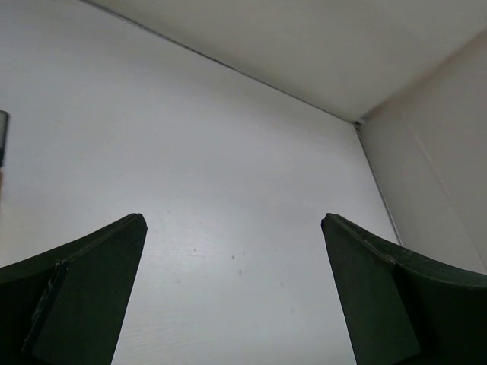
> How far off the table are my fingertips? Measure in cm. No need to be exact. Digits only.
29
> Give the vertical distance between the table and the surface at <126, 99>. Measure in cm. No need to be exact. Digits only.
0
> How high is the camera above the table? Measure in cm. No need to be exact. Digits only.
41
